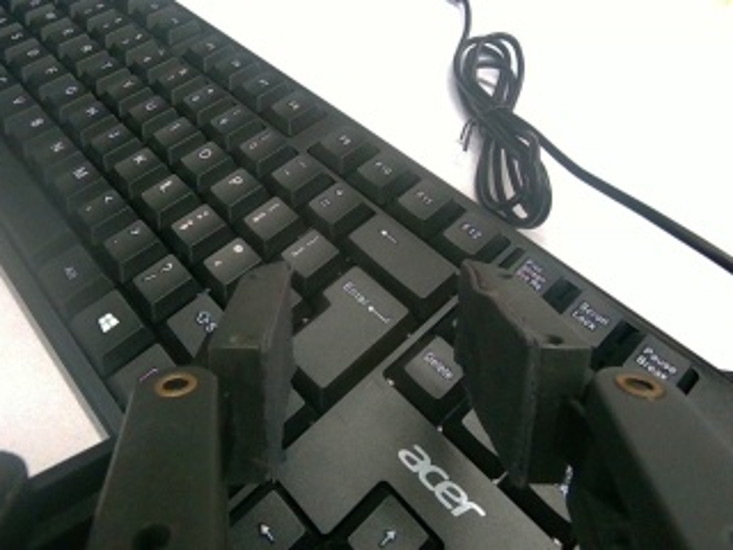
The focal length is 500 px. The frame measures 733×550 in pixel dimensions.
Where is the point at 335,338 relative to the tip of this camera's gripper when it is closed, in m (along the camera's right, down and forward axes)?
(-0.009, 0.011, 0.021)

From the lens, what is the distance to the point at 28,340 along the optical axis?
0.498 feet

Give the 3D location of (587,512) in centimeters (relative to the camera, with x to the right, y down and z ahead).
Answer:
(3.0, 3.2, 6.9)

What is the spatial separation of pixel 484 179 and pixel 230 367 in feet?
0.489

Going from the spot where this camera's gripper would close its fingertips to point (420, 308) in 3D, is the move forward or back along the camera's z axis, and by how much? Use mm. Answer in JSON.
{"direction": "forward", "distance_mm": 29}

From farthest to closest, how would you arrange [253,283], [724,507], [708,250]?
[708,250]
[253,283]
[724,507]

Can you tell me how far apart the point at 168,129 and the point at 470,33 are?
0.167 m

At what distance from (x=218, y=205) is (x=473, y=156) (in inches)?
4.19

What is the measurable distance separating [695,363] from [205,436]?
128 millimetres

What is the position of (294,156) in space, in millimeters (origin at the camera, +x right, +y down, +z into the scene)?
(-26, -42, 176)

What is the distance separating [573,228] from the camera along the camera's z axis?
18.6cm

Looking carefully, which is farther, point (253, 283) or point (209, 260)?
point (209, 260)

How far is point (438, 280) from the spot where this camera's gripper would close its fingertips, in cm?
3.8

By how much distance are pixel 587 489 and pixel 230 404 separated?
0.167 ft

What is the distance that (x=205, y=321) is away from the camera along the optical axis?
0.446 feet

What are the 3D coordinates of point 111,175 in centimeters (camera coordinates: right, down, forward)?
(-9.1, -3.6, 17.1)

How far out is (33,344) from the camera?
151mm

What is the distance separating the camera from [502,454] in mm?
81

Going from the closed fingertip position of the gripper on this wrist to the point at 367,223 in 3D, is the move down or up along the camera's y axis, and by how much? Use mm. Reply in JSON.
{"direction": "up", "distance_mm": 22}

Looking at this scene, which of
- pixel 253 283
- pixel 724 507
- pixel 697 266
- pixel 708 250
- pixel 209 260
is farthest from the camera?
pixel 697 266

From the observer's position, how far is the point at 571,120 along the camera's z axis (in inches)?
8.81

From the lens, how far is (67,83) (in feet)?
0.641

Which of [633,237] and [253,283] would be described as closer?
[253,283]

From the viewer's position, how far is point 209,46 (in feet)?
0.690

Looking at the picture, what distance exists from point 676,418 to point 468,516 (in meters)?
0.066

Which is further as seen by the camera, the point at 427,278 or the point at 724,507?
the point at 427,278

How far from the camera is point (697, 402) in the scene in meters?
0.129
